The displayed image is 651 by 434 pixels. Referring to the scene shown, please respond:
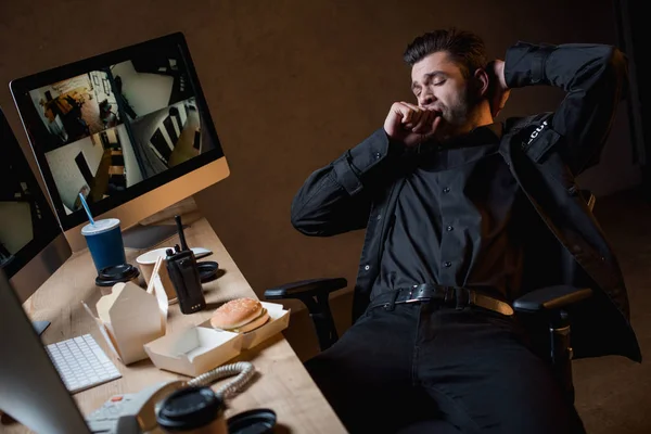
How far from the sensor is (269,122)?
3492mm

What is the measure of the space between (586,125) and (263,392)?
4.01 ft

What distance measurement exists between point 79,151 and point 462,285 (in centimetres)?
117

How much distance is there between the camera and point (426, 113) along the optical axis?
7.38ft

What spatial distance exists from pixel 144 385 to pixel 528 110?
10.1 feet

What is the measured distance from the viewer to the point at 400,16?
3631 millimetres

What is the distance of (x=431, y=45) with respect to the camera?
7.56ft

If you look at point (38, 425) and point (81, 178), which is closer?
point (38, 425)

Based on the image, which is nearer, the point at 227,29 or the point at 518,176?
the point at 518,176

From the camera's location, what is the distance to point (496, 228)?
6.70ft

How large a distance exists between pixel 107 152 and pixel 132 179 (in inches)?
4.7

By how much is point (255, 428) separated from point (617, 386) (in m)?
1.86

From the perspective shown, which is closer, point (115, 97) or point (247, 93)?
point (115, 97)

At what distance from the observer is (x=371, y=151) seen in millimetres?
2221

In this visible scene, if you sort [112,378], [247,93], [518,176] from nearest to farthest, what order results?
[112,378], [518,176], [247,93]

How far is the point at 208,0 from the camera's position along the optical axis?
3.25 meters

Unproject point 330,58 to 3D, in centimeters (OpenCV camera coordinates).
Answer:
(2, -75, 353)

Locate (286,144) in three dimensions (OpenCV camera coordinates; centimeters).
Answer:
(-18, -34, 355)

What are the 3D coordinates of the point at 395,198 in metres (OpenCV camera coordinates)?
(0.21, -0.06, 2.21)

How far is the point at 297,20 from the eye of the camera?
344 cm

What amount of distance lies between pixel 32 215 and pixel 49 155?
19 cm

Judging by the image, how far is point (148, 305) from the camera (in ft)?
5.22

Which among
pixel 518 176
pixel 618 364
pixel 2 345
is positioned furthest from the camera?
pixel 618 364
